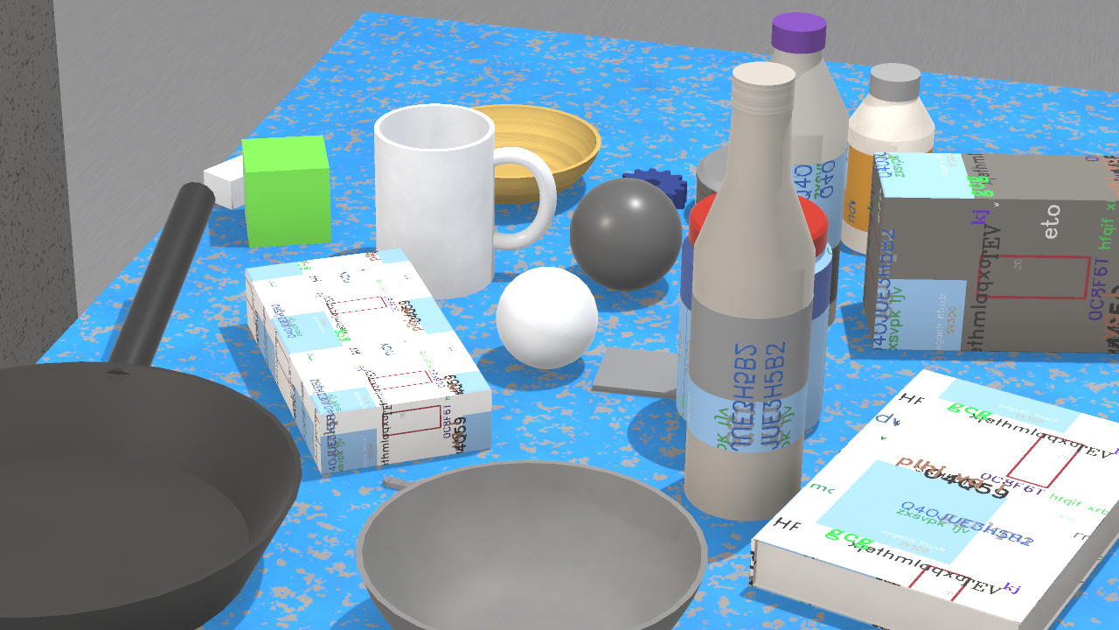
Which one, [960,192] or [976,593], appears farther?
[960,192]

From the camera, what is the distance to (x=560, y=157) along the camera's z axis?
171.1 cm

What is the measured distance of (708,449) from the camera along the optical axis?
4.352ft

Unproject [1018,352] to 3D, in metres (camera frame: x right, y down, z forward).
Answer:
(0.261, 0.021, 1.503)

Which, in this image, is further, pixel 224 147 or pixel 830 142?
pixel 224 147

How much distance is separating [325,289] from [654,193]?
20.3 cm

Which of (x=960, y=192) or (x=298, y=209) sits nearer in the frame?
(x=960, y=192)

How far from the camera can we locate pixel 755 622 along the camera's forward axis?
1.26 metres

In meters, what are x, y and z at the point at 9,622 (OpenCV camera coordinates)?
(-0.245, 0.137, 1.174)

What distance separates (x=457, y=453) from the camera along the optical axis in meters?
1.39

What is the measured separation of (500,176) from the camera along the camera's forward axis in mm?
1629

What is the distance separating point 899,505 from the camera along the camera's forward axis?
1.30 m

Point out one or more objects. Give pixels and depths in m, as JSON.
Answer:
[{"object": "box", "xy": [367, 360], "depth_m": 1.406}]

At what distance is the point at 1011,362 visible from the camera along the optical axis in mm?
1492

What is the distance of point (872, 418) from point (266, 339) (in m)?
0.34

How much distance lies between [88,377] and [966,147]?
0.66 m

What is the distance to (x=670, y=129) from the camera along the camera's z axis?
5.844 ft

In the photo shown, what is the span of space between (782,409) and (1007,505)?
0.393 ft
